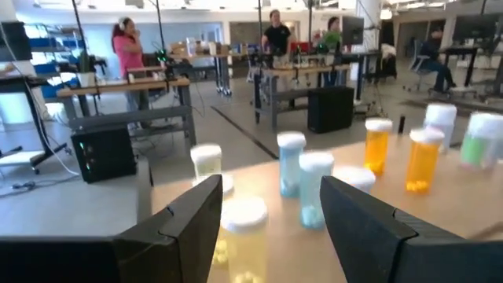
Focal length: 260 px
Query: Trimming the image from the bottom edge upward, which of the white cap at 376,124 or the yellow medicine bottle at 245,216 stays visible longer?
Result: the white cap
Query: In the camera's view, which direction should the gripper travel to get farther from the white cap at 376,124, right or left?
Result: left
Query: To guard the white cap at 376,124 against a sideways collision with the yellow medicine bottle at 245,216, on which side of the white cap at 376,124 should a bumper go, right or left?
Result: left
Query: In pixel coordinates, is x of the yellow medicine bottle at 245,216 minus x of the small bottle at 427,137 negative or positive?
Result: negative
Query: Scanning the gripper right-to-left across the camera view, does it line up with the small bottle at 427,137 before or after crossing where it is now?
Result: before
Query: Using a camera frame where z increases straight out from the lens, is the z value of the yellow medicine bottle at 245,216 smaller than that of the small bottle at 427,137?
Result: yes
